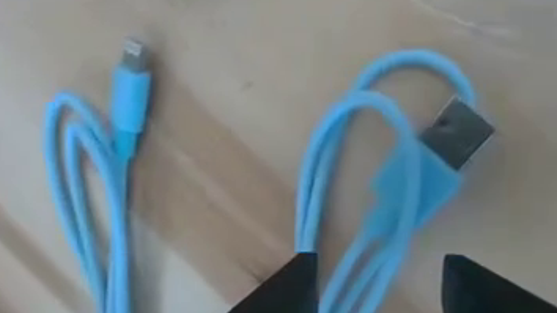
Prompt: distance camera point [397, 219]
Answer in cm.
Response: 12.1 cm

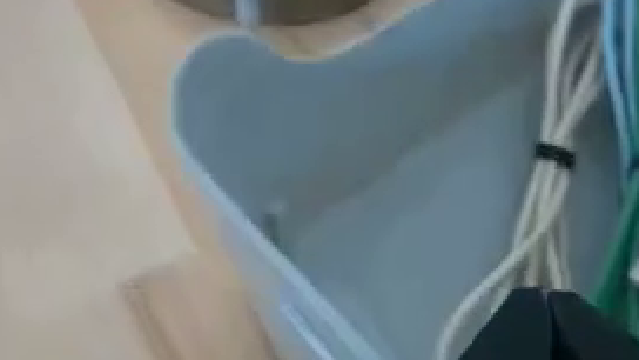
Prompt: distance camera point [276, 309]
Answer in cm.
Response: 15.5 cm

